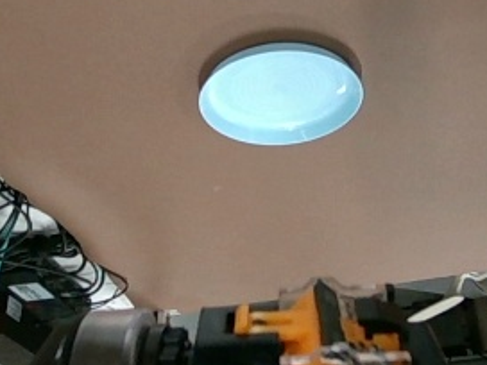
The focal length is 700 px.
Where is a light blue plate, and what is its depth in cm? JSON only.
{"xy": [274, 92], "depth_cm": 80.0}
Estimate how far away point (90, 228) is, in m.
1.06
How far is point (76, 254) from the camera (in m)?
1.13
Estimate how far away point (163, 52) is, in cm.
73.4
